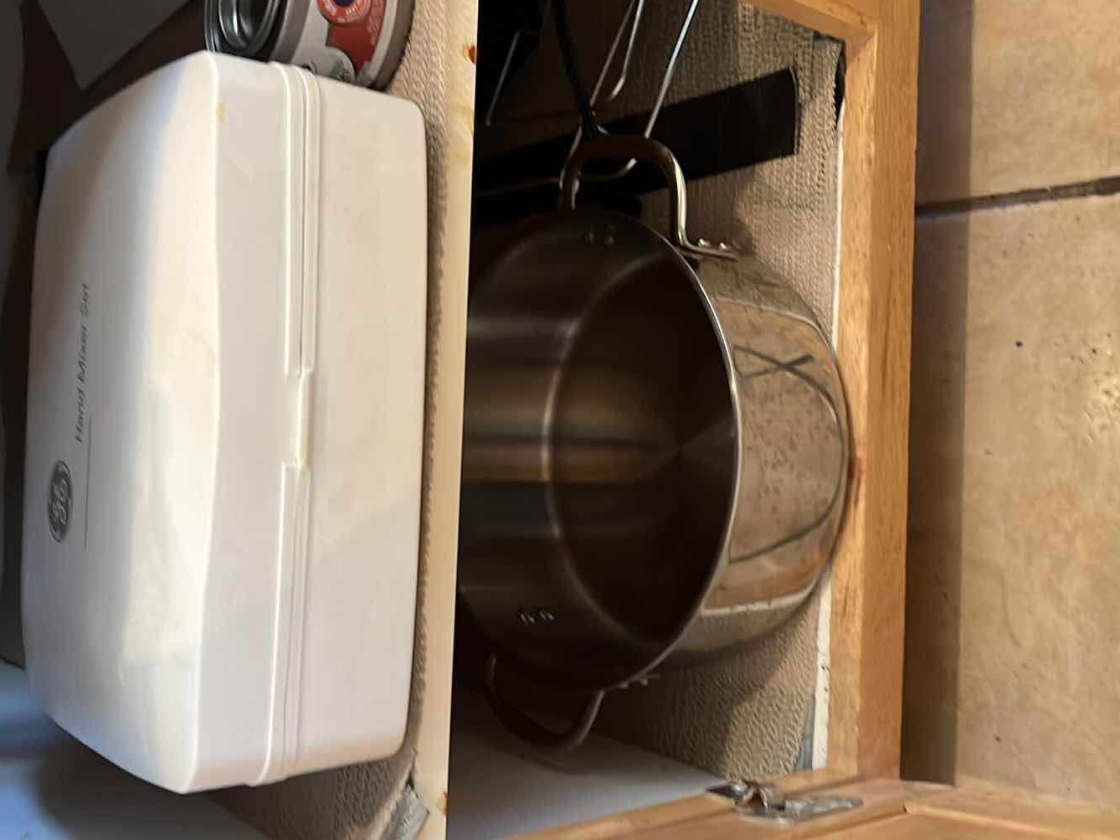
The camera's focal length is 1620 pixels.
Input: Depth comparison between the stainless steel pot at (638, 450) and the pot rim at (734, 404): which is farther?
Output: The stainless steel pot is deeper.
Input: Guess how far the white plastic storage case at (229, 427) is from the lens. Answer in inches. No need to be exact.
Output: 25 inches.
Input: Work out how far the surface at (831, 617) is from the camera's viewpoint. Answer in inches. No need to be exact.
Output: The surface at (831, 617) sits about 33 inches away.
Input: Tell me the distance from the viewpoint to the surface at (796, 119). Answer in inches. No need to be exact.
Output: Looks like 34 inches.
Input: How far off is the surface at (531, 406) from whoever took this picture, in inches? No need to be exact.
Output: About 37 inches from the camera.
